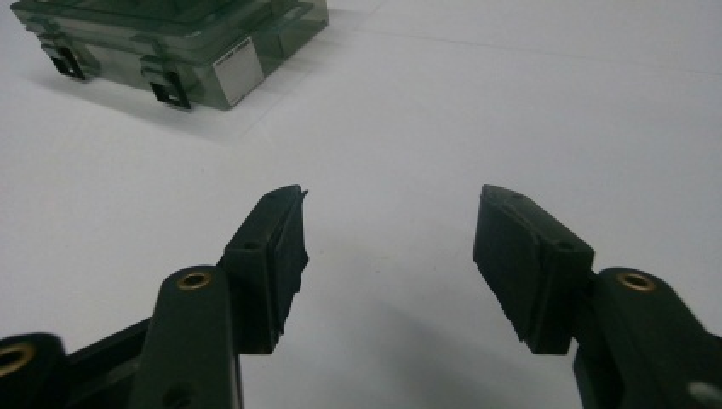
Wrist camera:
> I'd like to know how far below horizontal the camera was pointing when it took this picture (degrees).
Approx. 50°.
